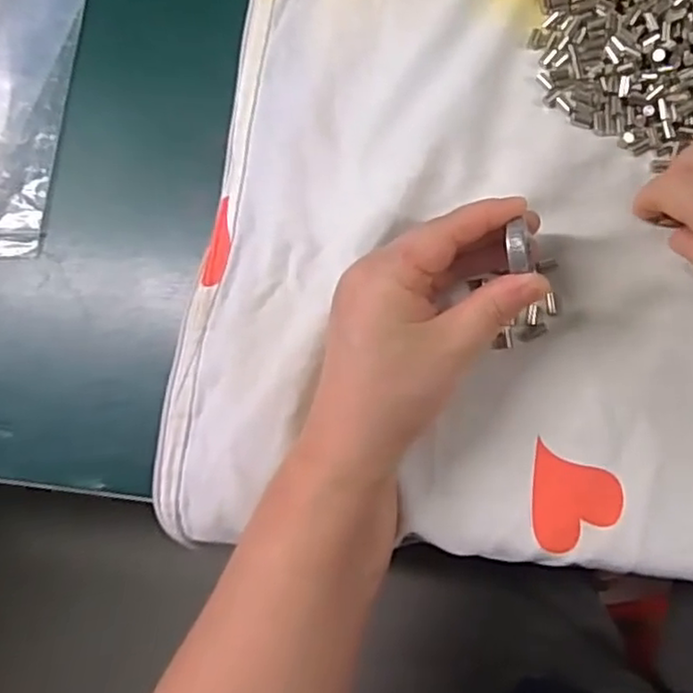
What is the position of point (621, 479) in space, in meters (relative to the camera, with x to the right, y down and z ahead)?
(0.129, 0.061, 0.306)

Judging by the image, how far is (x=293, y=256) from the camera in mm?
340

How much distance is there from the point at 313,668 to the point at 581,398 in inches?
6.24

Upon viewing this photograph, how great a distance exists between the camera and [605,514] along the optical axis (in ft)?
1.00

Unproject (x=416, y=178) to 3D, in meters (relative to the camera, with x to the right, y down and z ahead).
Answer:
(0.036, -0.086, 0.327)

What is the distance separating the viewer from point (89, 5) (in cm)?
39.3

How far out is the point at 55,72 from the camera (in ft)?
1.27

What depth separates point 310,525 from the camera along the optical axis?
11.20 inches

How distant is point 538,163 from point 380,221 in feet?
0.29

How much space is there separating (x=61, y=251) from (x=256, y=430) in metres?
0.15

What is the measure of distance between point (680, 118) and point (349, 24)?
189 mm

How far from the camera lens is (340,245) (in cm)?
33.3

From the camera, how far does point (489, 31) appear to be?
1.103 ft

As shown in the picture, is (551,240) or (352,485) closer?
(352,485)

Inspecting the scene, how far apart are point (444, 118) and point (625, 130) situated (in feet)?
0.32

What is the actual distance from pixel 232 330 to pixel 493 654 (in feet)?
0.85

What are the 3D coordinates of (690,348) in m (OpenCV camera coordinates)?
(0.167, 0.002, 0.301)

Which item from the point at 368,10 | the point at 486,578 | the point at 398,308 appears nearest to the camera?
the point at 398,308

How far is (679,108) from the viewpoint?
0.995 ft

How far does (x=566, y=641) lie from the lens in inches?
17.35

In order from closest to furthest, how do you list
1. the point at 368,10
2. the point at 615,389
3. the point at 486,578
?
the point at 615,389 < the point at 368,10 < the point at 486,578

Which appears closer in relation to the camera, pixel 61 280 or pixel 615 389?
pixel 615 389

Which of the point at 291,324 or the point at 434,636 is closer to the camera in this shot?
the point at 291,324
